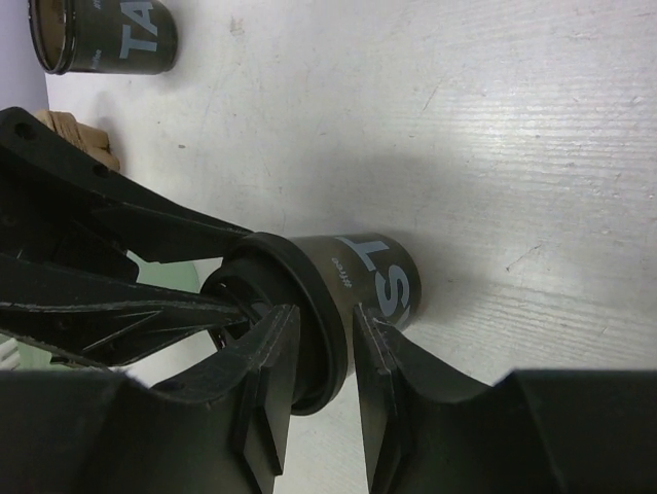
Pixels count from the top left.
- For this photo, is the takeout coffee at (380, 279) or point (240, 421) closer to the camera?
- point (240, 421)
- does point (656, 360) sit further than 110 mm away from the lens
- yep
- Point (486, 295) — depth? A rough figure will do.
- 219 mm
- what is distance of point (45, 171) to the camera
A rough figure will do.
- 169 mm
- i need the depth for point (644, 180)
A rough figure will do.
- 168 mm
